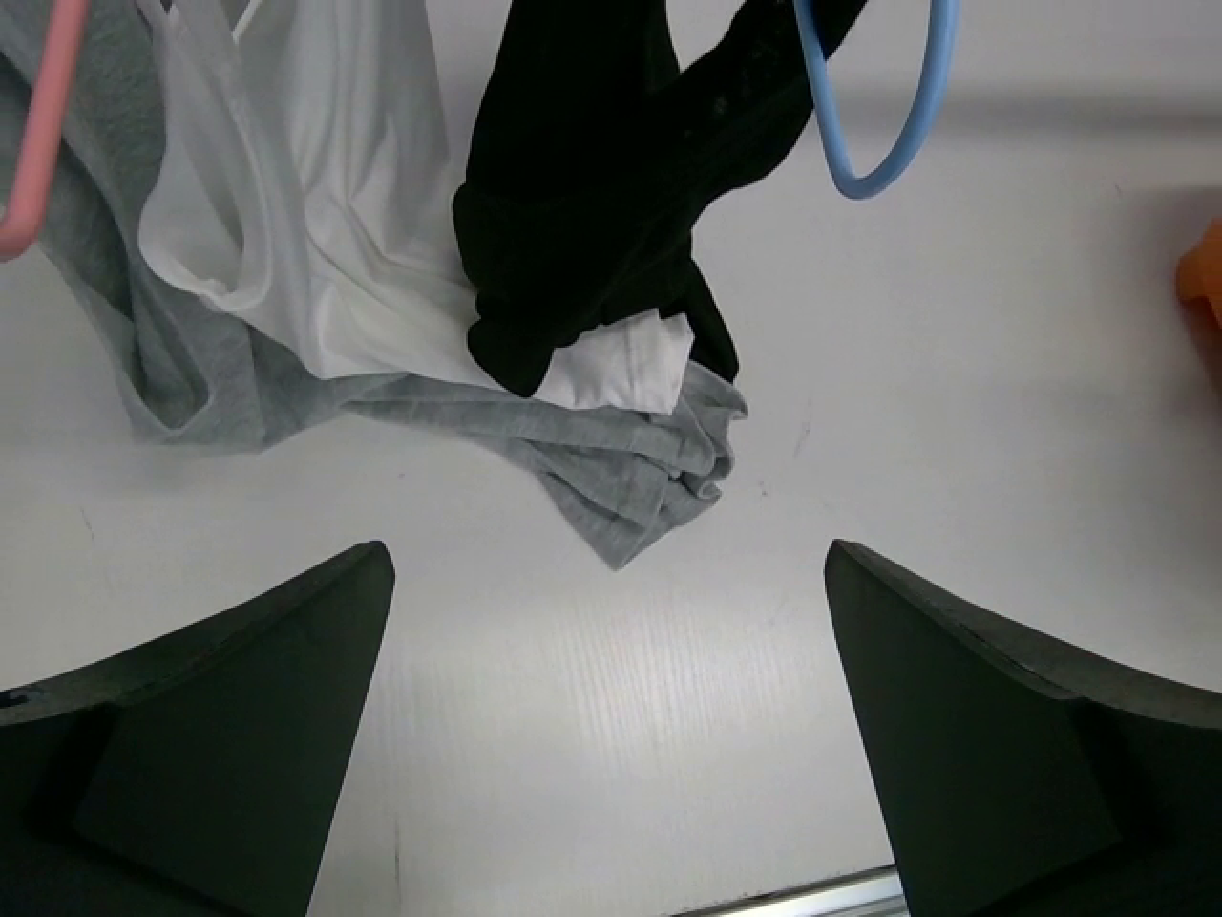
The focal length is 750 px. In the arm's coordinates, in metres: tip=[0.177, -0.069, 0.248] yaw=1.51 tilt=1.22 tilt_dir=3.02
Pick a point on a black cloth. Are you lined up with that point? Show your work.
Black cloth: at (646, 148)
Spot straight below the gripper: (534, 658)
Offset right in the picture: about 0.015 m
Offset up in the picture: about 0.123 m
Picture right, in the arm's axes = (cos(yaw), sin(yaw)) = (cos(1.51), sin(1.51)) = (0.061, 0.998)
Picture up, in the arm's axes = (-sin(yaw), cos(yaw)) = (-0.998, 0.061)
Move = offset right * picture right + offset up * picture up = 0.015 * (0.061, 0.998) + 0.123 * (-0.998, 0.061) = (-0.122, 0.022) m
New position = tip + move = (0.177, -0.069) + (-0.122, 0.022) = (0.055, -0.047) m
Distance to move = sqrt((-0.122)^2 + 0.022^2) = 0.124 m
Lined up (within 0.02 m)? 0.124 >= 0.02, so no
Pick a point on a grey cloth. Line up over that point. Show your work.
Grey cloth: at (205, 381)
Spot straight below the gripper: (534, 658)
Offset right in the picture: about -0.140 m
Offset up in the picture: about 0.100 m
Picture right, in the arm's axes = (cos(yaw), sin(yaw)) = (cos(1.51), sin(1.51)) = (0.061, 0.998)
Picture up, in the arm's axes = (-sin(yaw), cos(yaw)) = (-0.998, 0.061)
Move = offset right * picture right + offset up * picture up = -0.140 * (0.061, 0.998) + 0.100 * (-0.998, 0.061) = (-0.108, -0.134) m
New position = tip + move = (0.177, -0.069) + (-0.108, -0.134) = (0.069, -0.203) m
Distance to move = sqrt((-0.108)^2 + (-0.134)^2) = 0.172 m
Already lined up (within 0.02 m)? 0.172 >= 0.02, so no
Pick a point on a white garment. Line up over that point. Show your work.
White garment: at (316, 157)
Spot straight below the gripper: (534, 658)
Offset right in the picture: about -0.116 m
Offset up in the picture: about 0.224 m
Picture right, in the arm's axes = (cos(yaw), sin(yaw)) = (cos(1.51), sin(1.51)) = (0.061, 0.998)
Picture up, in the arm's axes = (-sin(yaw), cos(yaw)) = (-0.998, 0.061)
Move = offset right * picture right + offset up * picture up = -0.116 * (0.061, 0.998) + 0.224 * (-0.998, 0.061) = (-0.231, -0.102) m
New position = tip + move = (0.177, -0.069) + (-0.231, -0.102) = (-0.054, -0.171) m
Distance to move = sqrt((-0.231)^2 + (-0.102)^2) = 0.253 m
Already lined up (within 0.02 m)? 0.253 >= 0.02, so no
